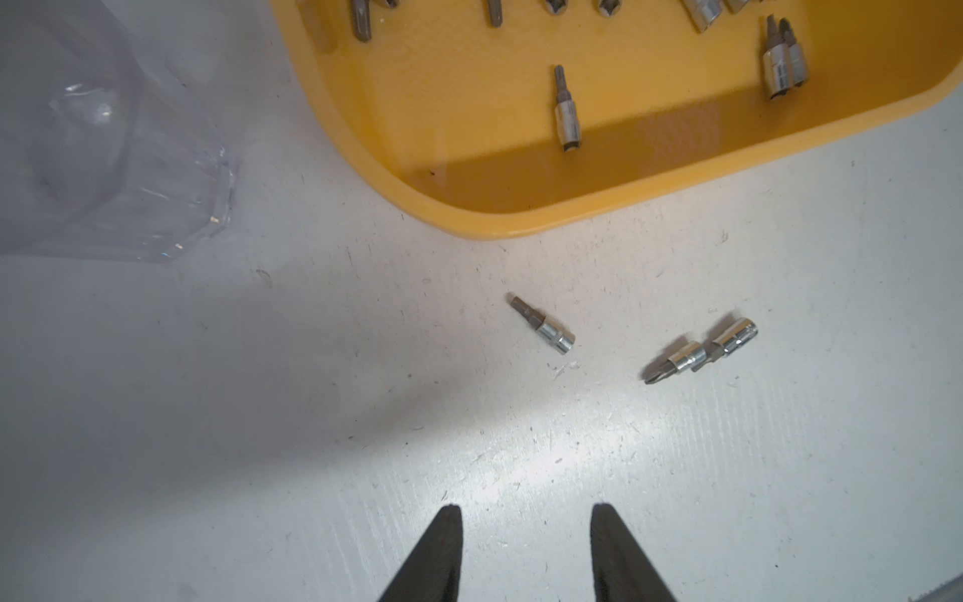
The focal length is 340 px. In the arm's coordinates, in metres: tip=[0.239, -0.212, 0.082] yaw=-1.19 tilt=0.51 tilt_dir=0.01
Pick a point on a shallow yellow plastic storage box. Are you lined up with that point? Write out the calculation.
Shallow yellow plastic storage box: at (433, 103)
Going straight down, the gripper lands at: (469, 424)
Gap right in the picture ≈ -0.016 m
Gap up in the picture ≈ 0.140 m
Picture right, in the arm's axes = (cos(yaw), sin(yaw)) = (cos(-1.19), sin(-1.19)) = (0.372, -0.928)
Picture up, in the arm's axes = (-sin(yaw), cos(yaw)) = (0.928, 0.372)
Move = gap right · picture right + gap up · picture up = -0.016 · (0.372, -0.928) + 0.140 · (0.928, 0.372) = (0.124, 0.067) m
Target = tip + move = (0.239, -0.212) + (0.124, 0.067) = (0.363, -0.145) m
Distance to move = √(0.124² + 0.067²) = 0.141 m
Lined up (within 0.02 m)? 0.141 ≥ 0.02, so no
